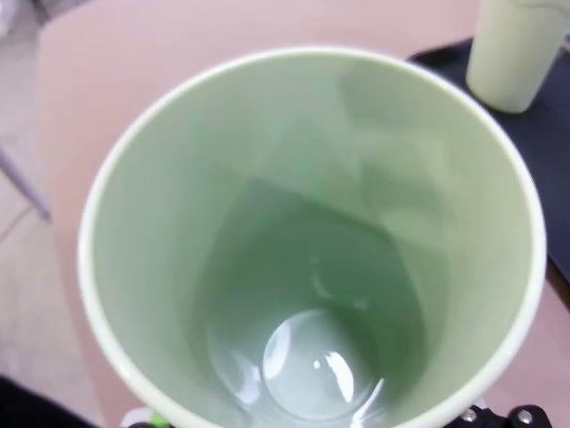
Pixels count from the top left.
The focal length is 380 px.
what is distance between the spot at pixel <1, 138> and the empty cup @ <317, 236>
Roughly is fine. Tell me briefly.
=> Close to 212cm.
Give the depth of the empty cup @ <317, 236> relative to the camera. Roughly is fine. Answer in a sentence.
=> That's 14cm.
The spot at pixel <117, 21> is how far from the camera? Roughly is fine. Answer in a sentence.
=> It's roughly 42cm from the lens.
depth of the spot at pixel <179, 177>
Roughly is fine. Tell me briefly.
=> Maybe 10cm.
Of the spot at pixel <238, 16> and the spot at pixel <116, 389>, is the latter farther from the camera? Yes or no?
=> No.
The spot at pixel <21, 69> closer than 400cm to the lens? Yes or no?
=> Yes.
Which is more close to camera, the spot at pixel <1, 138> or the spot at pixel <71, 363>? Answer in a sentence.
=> It looks like the spot at pixel <71, 363> is nearer.
